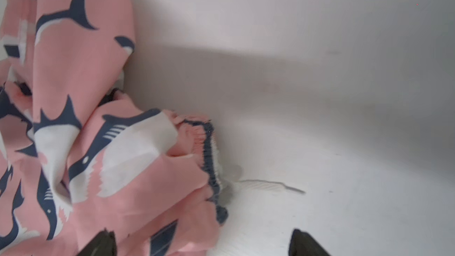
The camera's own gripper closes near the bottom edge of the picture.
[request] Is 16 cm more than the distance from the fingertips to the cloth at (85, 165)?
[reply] yes
